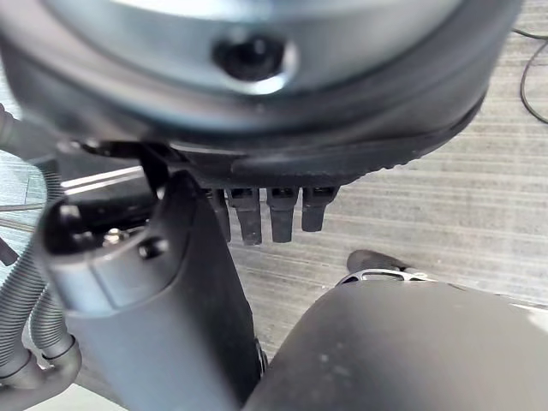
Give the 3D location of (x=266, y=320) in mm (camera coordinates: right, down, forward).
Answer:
(-16, 255, 620)

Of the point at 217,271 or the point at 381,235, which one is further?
the point at 381,235

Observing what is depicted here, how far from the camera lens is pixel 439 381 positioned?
0.188 feet

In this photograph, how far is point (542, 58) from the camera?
0.481 m

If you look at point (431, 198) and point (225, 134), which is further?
point (431, 198)

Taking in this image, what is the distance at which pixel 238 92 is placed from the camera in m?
0.051

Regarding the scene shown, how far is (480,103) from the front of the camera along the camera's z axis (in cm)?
7.1

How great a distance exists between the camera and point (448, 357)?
0.064 metres

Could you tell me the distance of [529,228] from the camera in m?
0.473

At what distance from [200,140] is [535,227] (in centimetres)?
64.8

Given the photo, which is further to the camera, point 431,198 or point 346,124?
point 431,198

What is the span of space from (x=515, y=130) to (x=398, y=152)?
60.7cm

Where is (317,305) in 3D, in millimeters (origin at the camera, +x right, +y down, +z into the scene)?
(15, 32, 90)

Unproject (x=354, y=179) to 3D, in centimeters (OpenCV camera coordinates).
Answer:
(2.6, -1.1, 8.3)

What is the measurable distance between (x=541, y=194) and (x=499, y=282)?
178 millimetres

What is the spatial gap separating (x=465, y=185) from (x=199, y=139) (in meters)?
0.592

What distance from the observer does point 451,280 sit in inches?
20.14

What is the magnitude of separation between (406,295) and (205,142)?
8.0 centimetres

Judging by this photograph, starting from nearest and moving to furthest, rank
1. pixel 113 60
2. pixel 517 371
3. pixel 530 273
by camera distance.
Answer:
pixel 113 60 < pixel 517 371 < pixel 530 273

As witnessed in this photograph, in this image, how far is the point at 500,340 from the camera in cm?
7.6

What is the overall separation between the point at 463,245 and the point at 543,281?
0.482ft

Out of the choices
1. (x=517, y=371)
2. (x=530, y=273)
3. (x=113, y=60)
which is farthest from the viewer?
(x=530, y=273)

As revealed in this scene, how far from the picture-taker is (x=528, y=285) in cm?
47.5
